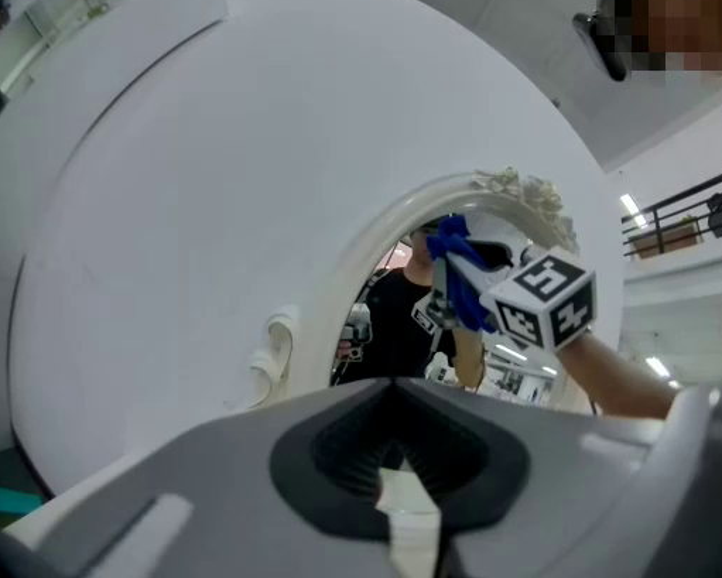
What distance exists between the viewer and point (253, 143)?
0.311 m

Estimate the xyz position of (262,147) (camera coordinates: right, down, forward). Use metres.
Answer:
(-0.176, -0.238, 0.310)

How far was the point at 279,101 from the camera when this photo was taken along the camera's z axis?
32.8cm

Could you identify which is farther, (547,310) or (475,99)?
(475,99)

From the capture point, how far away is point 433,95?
363mm

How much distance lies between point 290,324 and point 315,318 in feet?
0.101

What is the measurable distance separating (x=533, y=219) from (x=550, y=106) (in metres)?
0.684

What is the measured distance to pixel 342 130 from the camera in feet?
1.053

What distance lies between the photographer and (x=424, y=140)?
330 millimetres

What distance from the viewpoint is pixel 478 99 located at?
38.3cm

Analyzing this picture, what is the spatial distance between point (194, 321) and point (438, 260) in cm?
37.6

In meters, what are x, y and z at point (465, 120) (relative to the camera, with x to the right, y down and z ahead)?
(0.225, -0.375, 0.357)

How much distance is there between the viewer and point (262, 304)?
0.276m

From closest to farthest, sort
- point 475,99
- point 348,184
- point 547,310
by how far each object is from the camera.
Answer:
1. point 547,310
2. point 348,184
3. point 475,99

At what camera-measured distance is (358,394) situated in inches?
3.71

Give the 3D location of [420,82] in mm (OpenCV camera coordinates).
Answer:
(129, -495, 368)

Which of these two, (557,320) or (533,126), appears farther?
(533,126)

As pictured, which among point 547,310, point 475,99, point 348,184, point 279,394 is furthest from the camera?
point 475,99

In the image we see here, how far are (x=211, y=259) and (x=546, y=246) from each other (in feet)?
1.983

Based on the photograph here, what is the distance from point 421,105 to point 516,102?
393 millimetres

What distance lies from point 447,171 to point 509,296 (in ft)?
0.852

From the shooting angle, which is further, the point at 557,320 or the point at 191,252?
the point at 191,252

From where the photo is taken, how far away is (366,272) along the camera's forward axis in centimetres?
27.1
